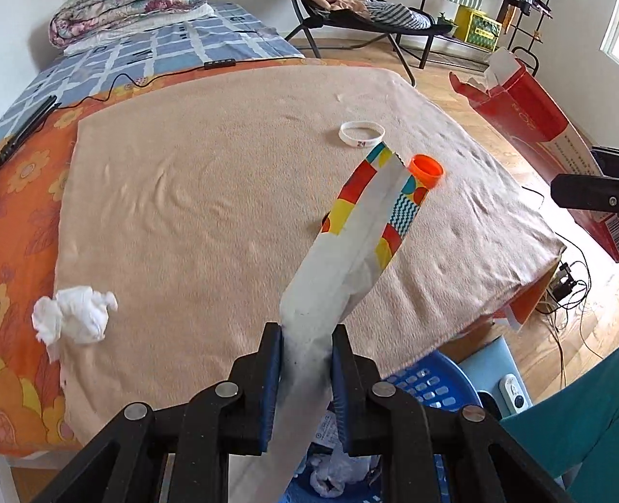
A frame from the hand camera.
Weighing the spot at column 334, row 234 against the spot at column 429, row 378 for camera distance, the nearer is the spot at column 334, row 234.
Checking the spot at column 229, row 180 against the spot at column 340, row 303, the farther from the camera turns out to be the spot at column 229, row 180.
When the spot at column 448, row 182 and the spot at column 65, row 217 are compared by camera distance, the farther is the spot at column 448, row 182.
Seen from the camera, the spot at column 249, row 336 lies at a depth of 23.1 cm.
